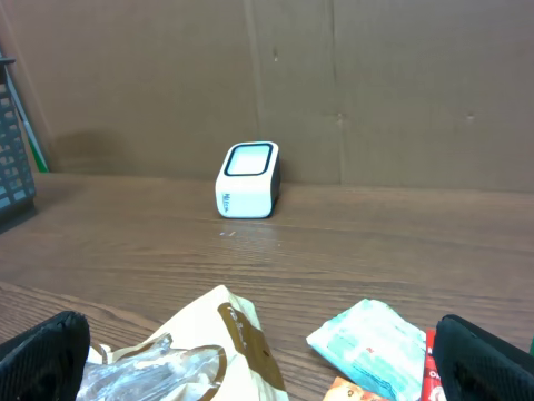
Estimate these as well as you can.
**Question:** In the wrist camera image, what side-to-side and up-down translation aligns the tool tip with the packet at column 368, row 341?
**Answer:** 85 mm to the right; 154 mm down.

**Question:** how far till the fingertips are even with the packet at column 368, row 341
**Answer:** Approx. 145 mm.

